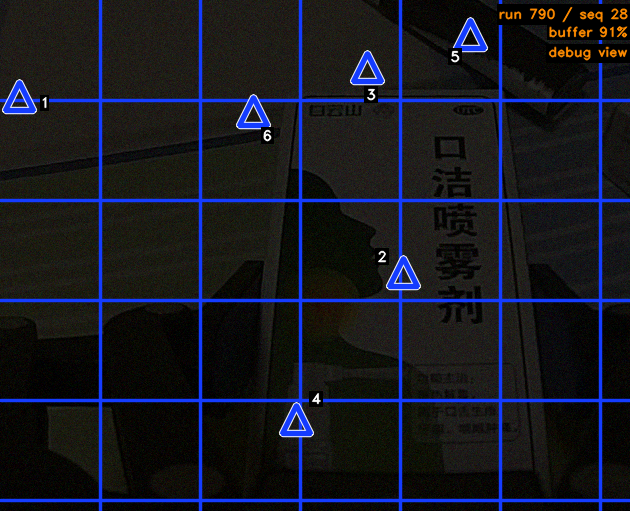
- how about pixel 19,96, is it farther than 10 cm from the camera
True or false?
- true
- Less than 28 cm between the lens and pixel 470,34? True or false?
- true
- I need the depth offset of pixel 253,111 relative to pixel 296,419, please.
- approx. 8.0 cm
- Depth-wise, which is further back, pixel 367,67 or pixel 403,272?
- pixel 367,67
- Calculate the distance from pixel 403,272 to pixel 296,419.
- approx. 3.6 cm
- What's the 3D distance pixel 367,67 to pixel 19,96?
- approx. 11.4 cm
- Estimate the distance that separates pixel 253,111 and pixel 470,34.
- approx. 7.0 cm
